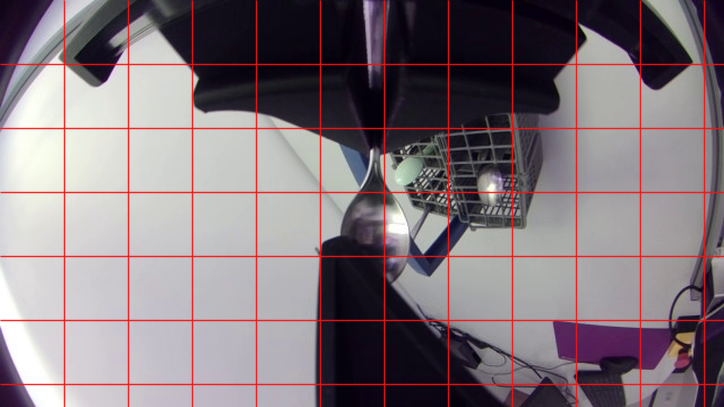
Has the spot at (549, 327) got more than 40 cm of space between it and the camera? yes
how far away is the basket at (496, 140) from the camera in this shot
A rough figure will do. It's about 19 cm away.
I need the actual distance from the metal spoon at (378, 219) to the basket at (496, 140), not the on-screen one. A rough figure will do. That's roughly 15 cm.
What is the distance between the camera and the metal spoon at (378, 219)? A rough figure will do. Looks like 11 cm.
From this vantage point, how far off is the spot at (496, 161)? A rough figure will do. The camera is 20 cm from the spot at (496, 161).
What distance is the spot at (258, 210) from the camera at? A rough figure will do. The depth is 68 cm.
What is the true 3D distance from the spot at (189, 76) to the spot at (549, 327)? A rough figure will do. Around 123 cm.
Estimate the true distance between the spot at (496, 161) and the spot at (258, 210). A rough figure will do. Approximately 64 cm.
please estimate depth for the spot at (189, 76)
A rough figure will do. Its depth is about 55 cm.
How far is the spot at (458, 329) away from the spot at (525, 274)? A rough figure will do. About 54 cm apart.
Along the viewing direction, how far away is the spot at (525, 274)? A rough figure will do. Maybe 44 cm.
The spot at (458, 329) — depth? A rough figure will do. Somewhere near 88 cm.
